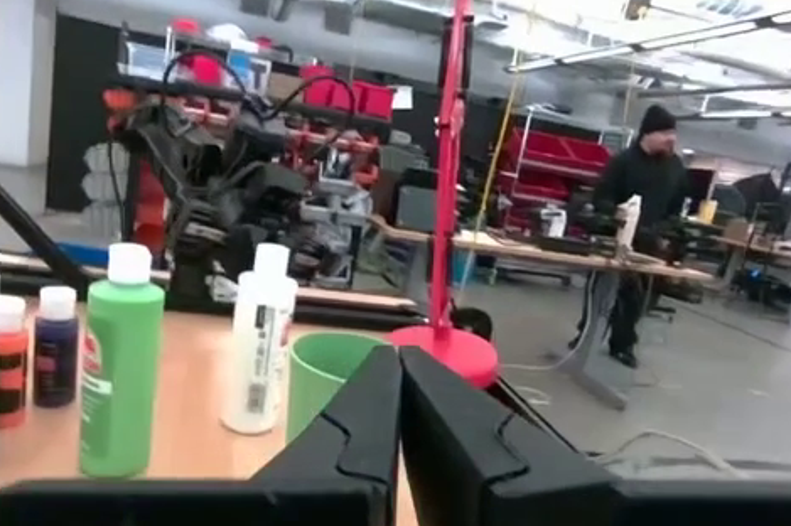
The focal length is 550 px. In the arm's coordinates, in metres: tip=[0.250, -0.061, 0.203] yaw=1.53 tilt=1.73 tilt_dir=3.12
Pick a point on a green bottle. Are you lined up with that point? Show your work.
Green bottle: pixel (127, 299)
Going straight down, the gripper lands: below the image
Error right in the image ≈ -0.140 m
Error up in the image ≈ 0.244 m
Image right, in the arm's axes = (cos(yaw), sin(yaw)) = (cos(1.53), sin(1.53)) = (0.041, 0.999)
Image up, in the arm's axes = (-sin(yaw), cos(yaw)) = (-0.999, 0.041)
Move = error right × image right + error up × image up = -0.140 × (0.041, 0.999) + 0.244 × (-0.999, 0.041) = (-0.249, -0.130) m
Target = tip + move = (0.250, -0.061) + (-0.249, -0.130) = (0.001, -0.191) m
Distance to move = √((-0.249)² + (-0.130)²) = 0.281 m
Lined up (within 0.02 m)? 0.281 ≥ 0.02, so no
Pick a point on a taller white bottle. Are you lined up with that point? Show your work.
Taller white bottle: pixel (255, 383)
Going straight down, the gripper lands: below the image
Error right in the image ≈ -0.056 m
Error up in the image ≈ 0.328 m
Image right, in the arm's axes = (cos(yaw), sin(yaw)) = (cos(1.53), sin(1.53)) = (0.041, 0.999)
Image up, in the arm's axes = (-sin(yaw), cos(yaw)) = (-0.999, 0.041)
Move = error right × image right + error up × image up = -0.056 × (0.041, 0.999) + 0.328 × (-0.999, 0.041) = (-0.330, -0.042) m
Target = tip + move = (0.250, -0.061) + (-0.330, -0.042) = (-0.080, -0.103) m
Distance to move = √((-0.330)² + (-0.042)²) = 0.333 m
Lined up (within 0.02 m)? 0.333 ≥ 0.02, so no
